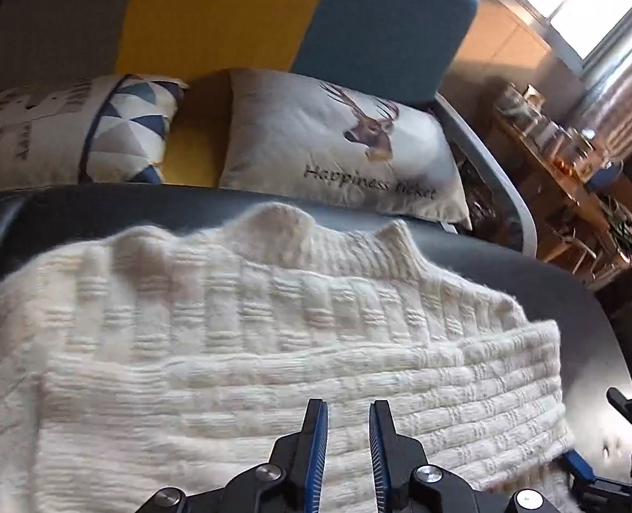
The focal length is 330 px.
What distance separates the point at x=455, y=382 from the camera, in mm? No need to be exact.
214
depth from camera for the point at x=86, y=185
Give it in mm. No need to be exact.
227
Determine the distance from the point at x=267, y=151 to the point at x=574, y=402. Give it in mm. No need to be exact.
561
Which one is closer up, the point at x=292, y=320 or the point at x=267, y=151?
point at x=292, y=320
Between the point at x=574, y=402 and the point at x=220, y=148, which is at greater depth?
point at x=220, y=148
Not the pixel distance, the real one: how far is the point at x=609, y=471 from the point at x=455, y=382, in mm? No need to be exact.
321
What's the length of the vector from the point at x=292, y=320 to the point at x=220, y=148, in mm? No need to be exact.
494
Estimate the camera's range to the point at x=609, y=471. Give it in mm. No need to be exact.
225
